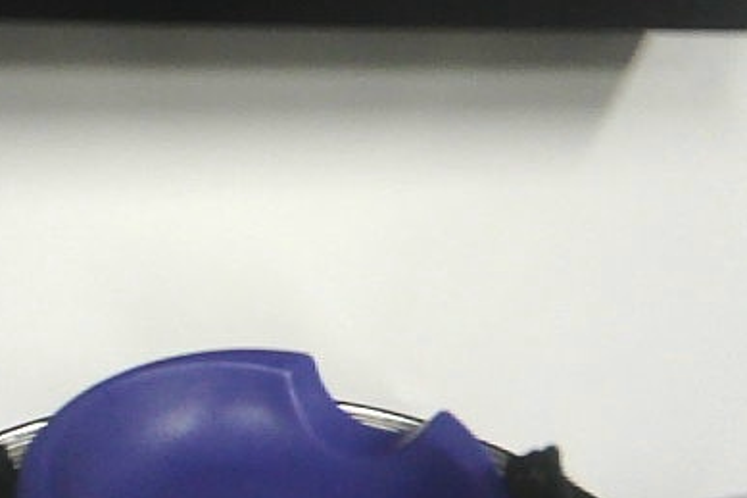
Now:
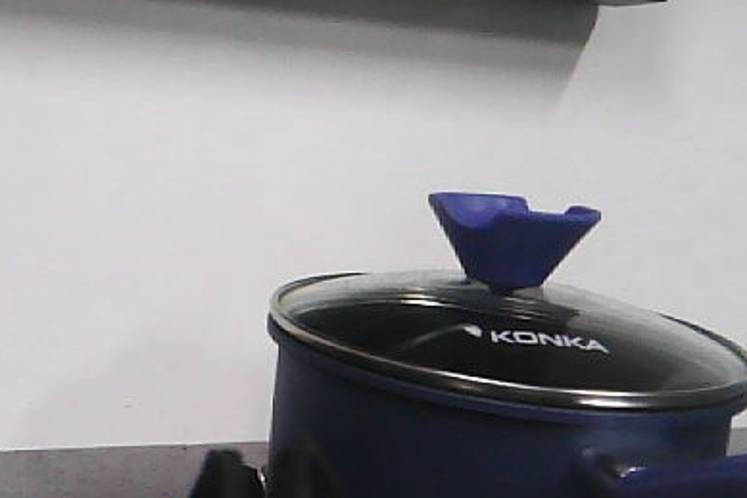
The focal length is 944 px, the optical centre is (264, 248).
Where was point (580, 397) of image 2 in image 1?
out of view
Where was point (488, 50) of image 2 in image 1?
[495, 90]
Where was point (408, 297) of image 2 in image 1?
out of view
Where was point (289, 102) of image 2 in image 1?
[217, 191]
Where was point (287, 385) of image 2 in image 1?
out of view
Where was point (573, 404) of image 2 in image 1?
out of view
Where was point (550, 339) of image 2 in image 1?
out of view
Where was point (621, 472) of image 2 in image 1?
out of view
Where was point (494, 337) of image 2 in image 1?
out of view
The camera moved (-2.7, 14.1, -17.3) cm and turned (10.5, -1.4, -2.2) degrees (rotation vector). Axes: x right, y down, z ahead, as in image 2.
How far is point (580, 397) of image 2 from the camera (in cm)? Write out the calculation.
Same point in image 1: out of view, so can't triangulate
Depth by eye ≈ 27.2 cm
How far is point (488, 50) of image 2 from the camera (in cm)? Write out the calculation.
Same point in image 1: (495, 90)
Lens distortion: small
Without the rotation = (495, 90) rotated by (-10.5, 1.4, 2.2) degrees = (519, 273)
Disparity in y = 273 − 50 = 223 px
Pixels from centre = 273 − 248 = 25 px
Depth = (focal length × move down − pixels from centre × move ahead) ÷ disparity = (944 × 14.1 − 25 × (-17.3)) ÷ 223 = (13310.4 − (-432.5)) ÷ 223 = 13742.9 ÷ 223 = 61.6 cm
